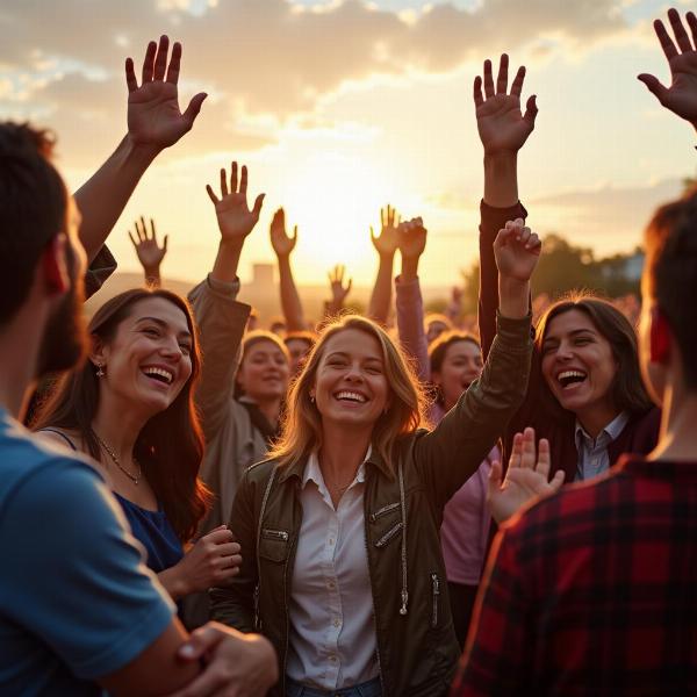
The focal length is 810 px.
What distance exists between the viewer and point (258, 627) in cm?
338

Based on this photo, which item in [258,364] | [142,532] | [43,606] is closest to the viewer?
[43,606]

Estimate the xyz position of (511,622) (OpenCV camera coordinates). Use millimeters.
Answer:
(326, 546, 1608)

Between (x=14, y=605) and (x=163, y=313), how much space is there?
2.34m

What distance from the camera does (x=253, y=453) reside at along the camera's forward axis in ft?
17.3

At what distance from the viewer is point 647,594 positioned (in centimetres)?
154

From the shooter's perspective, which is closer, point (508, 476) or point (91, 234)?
point (508, 476)

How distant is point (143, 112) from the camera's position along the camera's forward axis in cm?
351

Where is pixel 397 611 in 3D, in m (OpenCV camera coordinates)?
(0.20, 1.04, 3.20)

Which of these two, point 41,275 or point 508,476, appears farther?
point 508,476

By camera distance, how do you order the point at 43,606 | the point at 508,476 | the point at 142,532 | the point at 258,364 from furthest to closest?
1. the point at 258,364
2. the point at 142,532
3. the point at 508,476
4. the point at 43,606

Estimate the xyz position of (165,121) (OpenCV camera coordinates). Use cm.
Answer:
(-80, -99, 351)

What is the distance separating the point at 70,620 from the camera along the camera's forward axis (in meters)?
1.46

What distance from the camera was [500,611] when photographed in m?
1.63

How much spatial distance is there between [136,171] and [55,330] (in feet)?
6.04

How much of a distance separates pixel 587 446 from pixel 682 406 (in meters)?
2.32

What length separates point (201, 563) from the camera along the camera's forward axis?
308 cm

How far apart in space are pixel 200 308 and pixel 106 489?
2.79m

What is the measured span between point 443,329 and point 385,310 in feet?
6.02

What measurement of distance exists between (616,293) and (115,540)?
76.7m

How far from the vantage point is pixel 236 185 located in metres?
4.83

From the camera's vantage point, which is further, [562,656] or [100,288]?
[100,288]

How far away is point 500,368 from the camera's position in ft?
10.5
